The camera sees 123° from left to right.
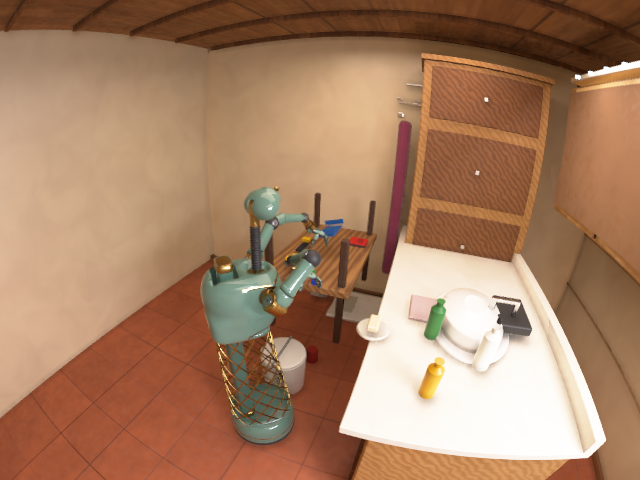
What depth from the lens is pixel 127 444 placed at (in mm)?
1305

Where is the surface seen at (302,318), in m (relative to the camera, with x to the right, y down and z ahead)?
(-0.164, 0.736, 2.731)

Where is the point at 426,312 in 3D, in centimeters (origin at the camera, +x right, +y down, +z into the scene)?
(53.4, 36.4, 140.3)

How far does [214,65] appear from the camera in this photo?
275.9 cm

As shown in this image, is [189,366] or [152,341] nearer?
[189,366]

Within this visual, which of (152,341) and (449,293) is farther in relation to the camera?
(152,341)

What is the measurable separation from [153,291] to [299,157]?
2.072 m

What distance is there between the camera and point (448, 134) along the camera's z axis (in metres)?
1.842

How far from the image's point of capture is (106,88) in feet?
5.864

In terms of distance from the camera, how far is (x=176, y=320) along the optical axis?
253.8 centimetres

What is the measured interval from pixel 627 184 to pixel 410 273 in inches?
53.79

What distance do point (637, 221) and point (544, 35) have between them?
4.634 feet

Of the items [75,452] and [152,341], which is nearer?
[75,452]

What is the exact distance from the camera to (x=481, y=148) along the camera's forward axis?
5.883ft

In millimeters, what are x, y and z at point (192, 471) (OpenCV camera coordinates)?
(-742, 1348, 1258)

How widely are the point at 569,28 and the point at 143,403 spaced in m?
3.731

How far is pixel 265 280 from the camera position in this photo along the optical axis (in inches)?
45.92

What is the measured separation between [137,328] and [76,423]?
1.140m

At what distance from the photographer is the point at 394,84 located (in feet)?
7.555

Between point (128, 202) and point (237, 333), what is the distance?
1961mm

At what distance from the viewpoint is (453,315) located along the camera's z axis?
125.5 cm

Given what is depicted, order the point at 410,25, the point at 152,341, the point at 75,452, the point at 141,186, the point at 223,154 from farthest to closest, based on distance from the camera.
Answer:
the point at 223,154
the point at 141,186
the point at 152,341
the point at 410,25
the point at 75,452

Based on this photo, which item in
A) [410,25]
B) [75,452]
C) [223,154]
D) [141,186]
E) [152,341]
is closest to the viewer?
[75,452]
